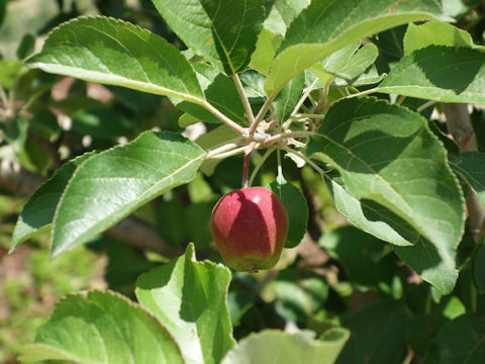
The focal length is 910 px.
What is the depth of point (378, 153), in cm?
40.2
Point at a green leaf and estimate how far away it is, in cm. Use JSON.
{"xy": [396, 171], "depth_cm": 39.2}
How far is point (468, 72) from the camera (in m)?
0.43
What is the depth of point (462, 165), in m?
0.48
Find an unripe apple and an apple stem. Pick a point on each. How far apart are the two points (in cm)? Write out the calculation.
Unripe apple: pixel (250, 229), depth: about 43.5 cm
Apple stem: pixel (247, 163), depth: about 45.3 cm
Gap in the image plane: about 3.2 cm
Depth gap = 45.3 - 43.5 = 1.8 cm
Total distance = sqrt(gap in the image plane^2 + depth gap^2) = sqrt(3.2^2 + 1.8^2) = 3.7 cm
